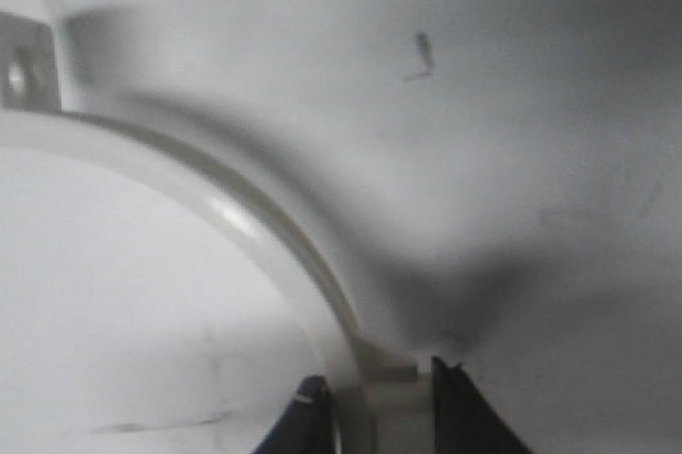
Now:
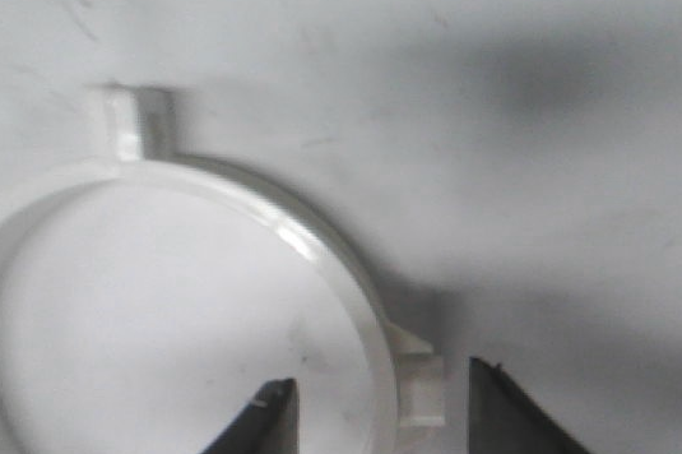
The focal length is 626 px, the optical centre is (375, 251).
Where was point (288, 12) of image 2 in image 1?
out of view
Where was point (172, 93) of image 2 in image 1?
out of view
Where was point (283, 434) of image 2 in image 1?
on the gripper
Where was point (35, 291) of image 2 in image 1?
out of view
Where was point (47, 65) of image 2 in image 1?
out of view
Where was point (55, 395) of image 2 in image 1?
out of view
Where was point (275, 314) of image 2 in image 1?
out of view
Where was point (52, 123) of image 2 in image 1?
out of view
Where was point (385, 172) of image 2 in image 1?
out of view
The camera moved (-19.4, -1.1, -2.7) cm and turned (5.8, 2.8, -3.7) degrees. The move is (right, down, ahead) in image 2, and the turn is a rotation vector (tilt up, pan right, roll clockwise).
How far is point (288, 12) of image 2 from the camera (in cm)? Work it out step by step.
Match in image 1: out of view, so can't triangulate
Depth by eye ≈ 15.5 cm
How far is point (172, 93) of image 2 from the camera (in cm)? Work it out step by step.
Match in image 1: out of view, so can't triangulate
Depth by eye ≈ 16.0 cm
